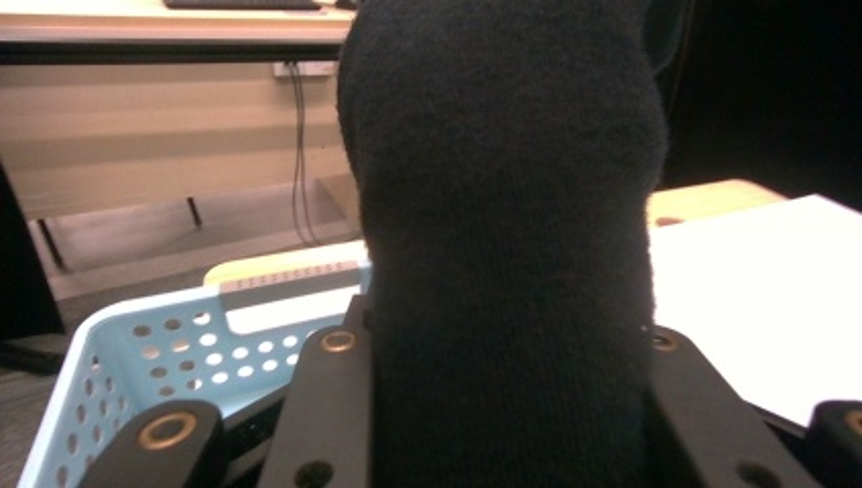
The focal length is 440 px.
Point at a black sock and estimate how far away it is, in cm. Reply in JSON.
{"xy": [503, 253], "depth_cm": 5.9}
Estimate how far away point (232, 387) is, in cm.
27.7
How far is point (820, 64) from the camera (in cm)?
109.6
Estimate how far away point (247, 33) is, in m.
1.13
